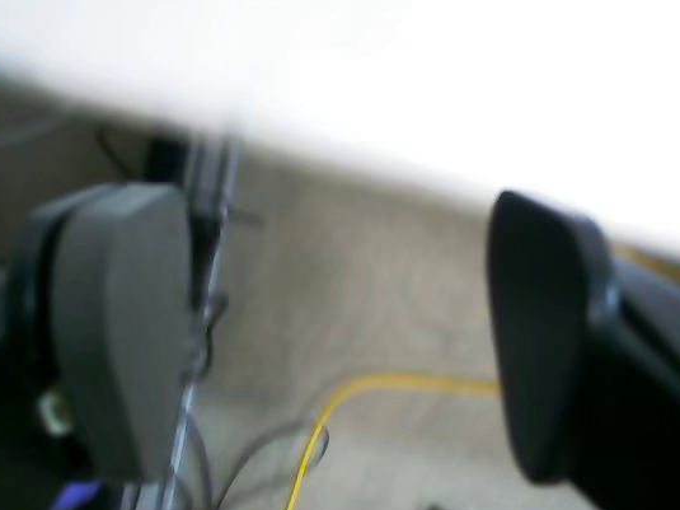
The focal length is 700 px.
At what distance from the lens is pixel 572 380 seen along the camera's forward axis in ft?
0.266

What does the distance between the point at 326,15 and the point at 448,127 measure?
1.51 inches

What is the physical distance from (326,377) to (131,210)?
83.1 centimetres

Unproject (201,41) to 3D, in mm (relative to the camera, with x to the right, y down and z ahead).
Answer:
(-32, -49, 161)

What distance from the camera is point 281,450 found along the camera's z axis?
88.8 cm

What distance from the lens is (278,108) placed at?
16.2cm

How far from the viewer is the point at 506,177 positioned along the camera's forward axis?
0.166 m

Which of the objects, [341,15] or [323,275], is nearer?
[341,15]

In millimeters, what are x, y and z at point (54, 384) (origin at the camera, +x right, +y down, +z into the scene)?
(-34, 15, 82)

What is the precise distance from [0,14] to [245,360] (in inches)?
30.06

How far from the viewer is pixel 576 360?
0.080 meters

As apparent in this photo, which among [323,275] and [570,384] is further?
[323,275]

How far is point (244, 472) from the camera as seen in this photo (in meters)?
0.881

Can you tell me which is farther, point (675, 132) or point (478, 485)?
point (478, 485)

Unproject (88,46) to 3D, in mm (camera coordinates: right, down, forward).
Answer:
(-58, -48, 160)

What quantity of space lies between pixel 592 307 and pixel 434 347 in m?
0.855

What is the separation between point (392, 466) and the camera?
0.900m

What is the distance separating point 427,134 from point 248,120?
0.042 meters

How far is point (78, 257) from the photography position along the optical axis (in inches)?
3.18

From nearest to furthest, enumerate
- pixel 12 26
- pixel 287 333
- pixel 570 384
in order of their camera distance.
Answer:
pixel 570 384
pixel 12 26
pixel 287 333

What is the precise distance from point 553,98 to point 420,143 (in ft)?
0.111

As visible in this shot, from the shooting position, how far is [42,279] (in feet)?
0.264

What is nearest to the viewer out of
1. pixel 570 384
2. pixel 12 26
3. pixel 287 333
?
pixel 570 384
